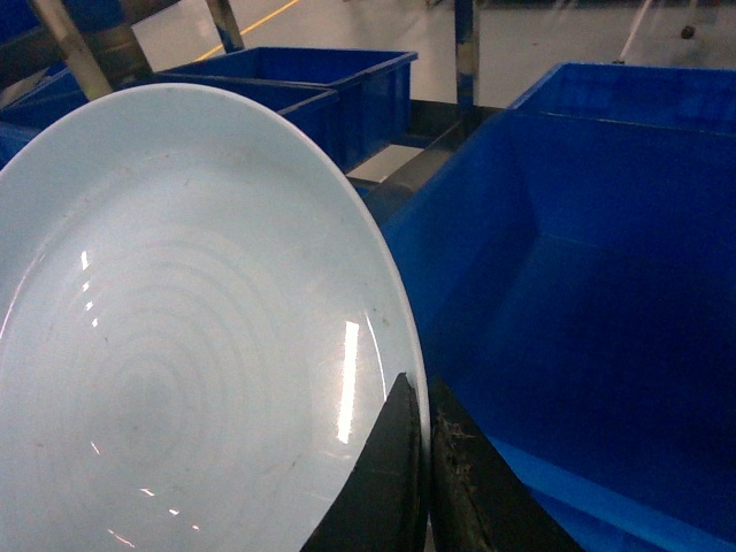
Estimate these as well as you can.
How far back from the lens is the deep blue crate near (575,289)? Maybe 21.4in.
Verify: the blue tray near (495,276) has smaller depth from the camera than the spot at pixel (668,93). Yes
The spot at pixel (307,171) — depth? The depth is 4.2in.
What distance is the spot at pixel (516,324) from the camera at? 20.1in or so.
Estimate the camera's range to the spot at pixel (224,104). The depth is 4.4in.
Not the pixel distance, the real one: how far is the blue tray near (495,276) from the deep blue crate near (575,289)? It comes to 3.7in.
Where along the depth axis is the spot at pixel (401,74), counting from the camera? 39.8in, roughly.
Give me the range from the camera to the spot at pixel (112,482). 5.2in, roughly.
